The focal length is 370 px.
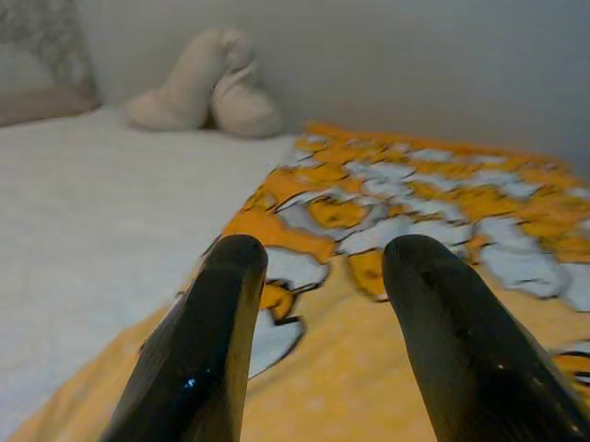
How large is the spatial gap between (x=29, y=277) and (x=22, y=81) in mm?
892

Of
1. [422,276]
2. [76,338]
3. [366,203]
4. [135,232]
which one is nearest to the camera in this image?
[422,276]

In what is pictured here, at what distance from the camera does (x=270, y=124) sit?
42.72 inches

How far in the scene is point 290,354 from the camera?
312 mm

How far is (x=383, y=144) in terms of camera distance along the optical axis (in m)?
1.09

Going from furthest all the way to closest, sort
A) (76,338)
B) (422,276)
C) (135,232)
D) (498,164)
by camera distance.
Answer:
(498,164)
(135,232)
(76,338)
(422,276)

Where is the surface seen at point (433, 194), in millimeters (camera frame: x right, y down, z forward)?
(272, -45, 735)

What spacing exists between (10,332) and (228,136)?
828 millimetres

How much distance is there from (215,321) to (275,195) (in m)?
0.59

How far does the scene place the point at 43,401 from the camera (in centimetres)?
28.1

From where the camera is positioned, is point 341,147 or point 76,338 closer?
point 76,338

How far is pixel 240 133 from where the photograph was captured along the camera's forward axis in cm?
106.4

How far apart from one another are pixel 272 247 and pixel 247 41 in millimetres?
782

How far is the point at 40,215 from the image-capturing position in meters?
0.54

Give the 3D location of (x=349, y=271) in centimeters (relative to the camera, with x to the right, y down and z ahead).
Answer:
(6.3, 6.3, 43.7)

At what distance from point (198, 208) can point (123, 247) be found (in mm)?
153

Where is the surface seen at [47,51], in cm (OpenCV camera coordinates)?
(-74.1, -49.8, 110.9)

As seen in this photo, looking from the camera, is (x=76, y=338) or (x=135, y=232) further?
(x=135, y=232)

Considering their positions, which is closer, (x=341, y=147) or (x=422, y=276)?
(x=422, y=276)

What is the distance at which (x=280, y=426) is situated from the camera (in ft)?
0.85

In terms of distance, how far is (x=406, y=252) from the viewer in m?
0.09

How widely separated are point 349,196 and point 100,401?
1.668 ft

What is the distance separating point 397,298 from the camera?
0.323 ft
